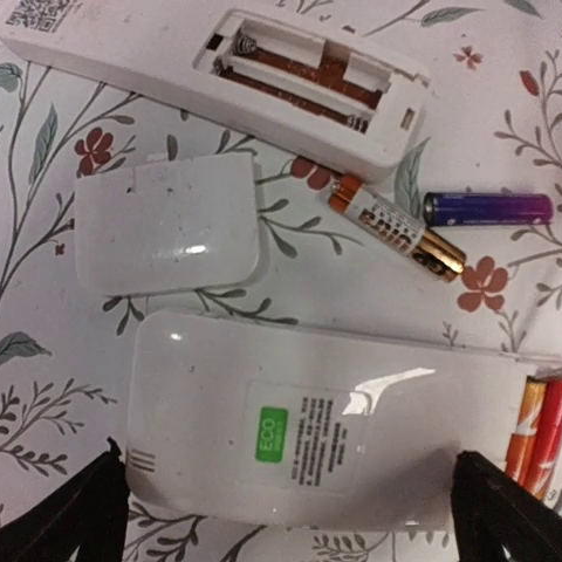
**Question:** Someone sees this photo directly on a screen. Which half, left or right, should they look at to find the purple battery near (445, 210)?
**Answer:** right

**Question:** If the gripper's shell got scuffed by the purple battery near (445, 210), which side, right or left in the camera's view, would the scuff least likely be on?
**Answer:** left

